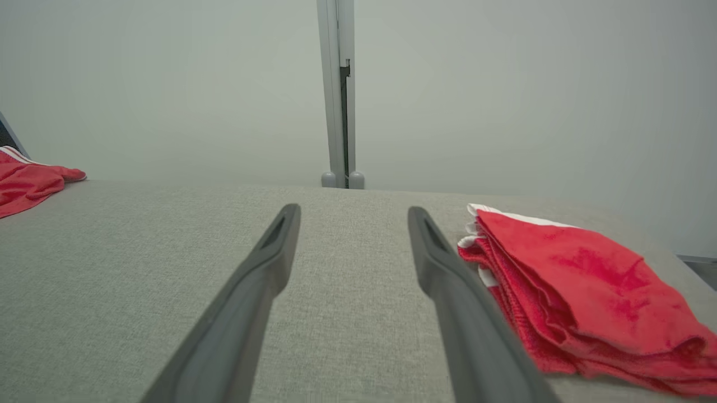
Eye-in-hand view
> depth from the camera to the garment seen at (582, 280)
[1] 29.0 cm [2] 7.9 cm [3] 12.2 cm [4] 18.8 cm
4
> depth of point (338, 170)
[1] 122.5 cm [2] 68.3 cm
2
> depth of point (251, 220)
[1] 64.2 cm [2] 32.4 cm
2
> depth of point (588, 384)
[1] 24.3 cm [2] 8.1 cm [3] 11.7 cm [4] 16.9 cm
4
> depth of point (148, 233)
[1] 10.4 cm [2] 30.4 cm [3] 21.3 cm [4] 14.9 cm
2
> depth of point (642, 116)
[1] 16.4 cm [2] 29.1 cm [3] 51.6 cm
3
